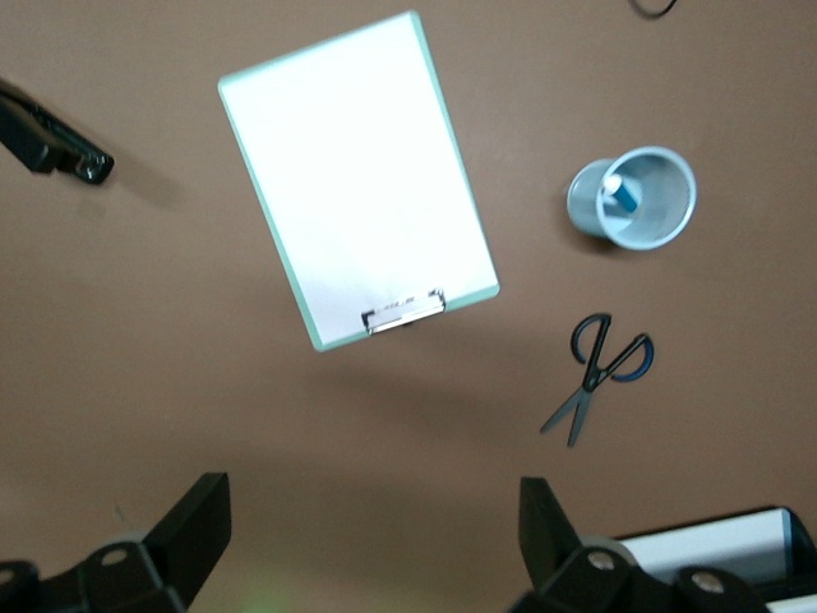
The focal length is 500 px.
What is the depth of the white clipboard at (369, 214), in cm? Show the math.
Real size ≈ 30.7 cm
Opposite edges: (316, 45), (404, 322)
Size in pixels = sqrt((404 - 316)^2 + (322 - 45)^2) = 291 px
Distance from the camera = focal length * real size / size in pixels = 500 * 30.7 / 291 = 52.7 cm
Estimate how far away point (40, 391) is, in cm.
57.9
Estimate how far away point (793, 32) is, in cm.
50.6
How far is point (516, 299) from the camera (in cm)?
55.6
